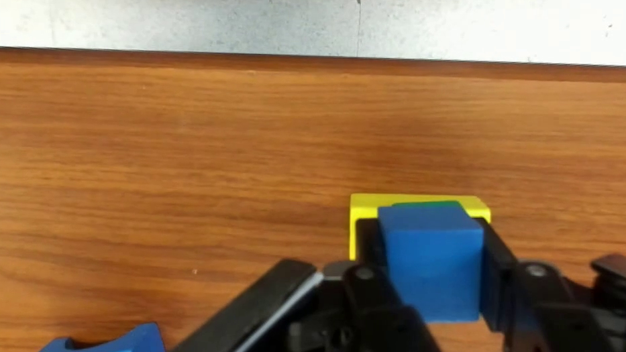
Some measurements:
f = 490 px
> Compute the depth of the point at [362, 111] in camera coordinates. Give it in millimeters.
approximately 236mm
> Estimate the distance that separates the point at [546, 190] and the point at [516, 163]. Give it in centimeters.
approximately 1.9cm
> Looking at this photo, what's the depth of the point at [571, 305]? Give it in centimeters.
approximately 10.1cm
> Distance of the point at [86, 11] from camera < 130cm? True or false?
true
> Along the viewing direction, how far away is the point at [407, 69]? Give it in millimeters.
approximately 234mm
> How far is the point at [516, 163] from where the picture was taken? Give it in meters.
approximately 0.231m
